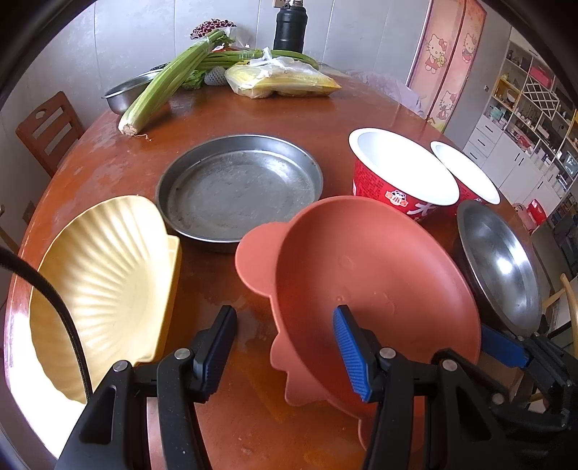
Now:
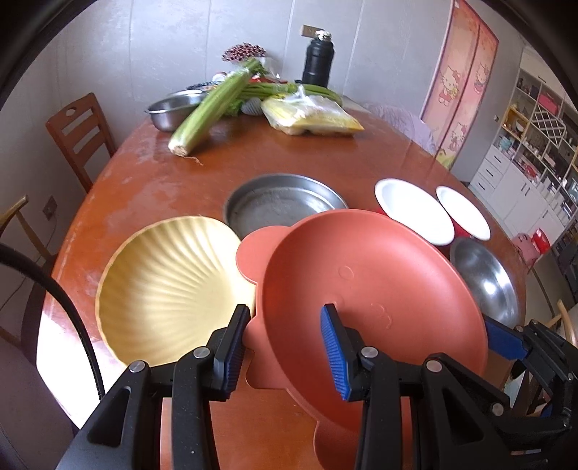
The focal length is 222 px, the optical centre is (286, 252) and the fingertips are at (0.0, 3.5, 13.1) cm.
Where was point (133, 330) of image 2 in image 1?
[63, 340]
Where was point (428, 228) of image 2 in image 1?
[426, 189]
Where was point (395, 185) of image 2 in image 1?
[377, 135]
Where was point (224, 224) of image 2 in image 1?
[151, 201]
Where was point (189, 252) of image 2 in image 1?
[117, 240]
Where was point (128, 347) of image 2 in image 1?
[60, 358]
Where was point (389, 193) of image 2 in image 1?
[372, 145]
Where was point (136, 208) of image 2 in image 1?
[81, 198]
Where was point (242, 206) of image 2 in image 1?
[187, 179]
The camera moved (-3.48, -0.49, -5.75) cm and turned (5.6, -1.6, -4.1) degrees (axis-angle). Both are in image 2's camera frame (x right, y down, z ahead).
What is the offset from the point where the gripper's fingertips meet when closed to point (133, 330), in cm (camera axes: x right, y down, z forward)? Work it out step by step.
Same point in image 1: (63, 340)
Lens distortion: too large to triangulate
Estimated depth ≈ 14.2 cm
Right of the camera ≈ -12.6 cm
Down from the camera ≈ 6.4 cm
Offset = (right, down, depth) − fingertips = (-12.6, 6.4, 14.2) − (0.0, 3.5, 13.1) = (-12.6, 2.9, 1.1) cm
Is that point where the fingertips would close? no
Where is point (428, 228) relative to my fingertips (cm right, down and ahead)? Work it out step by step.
Same point in image 1: (426, 189)
Lens distortion: too large to triangulate
Estimated depth ≈ 24.2 cm
Right of the camera ≈ 18.1 cm
Down from the camera ≈ -3.1 cm
Offset = (right, down, depth) − fingertips = (18.1, -3.1, 24.2) − (0.0, 3.5, 13.1) = (18.1, -6.6, 11.1) cm
Is that point where the fingertips would close? no
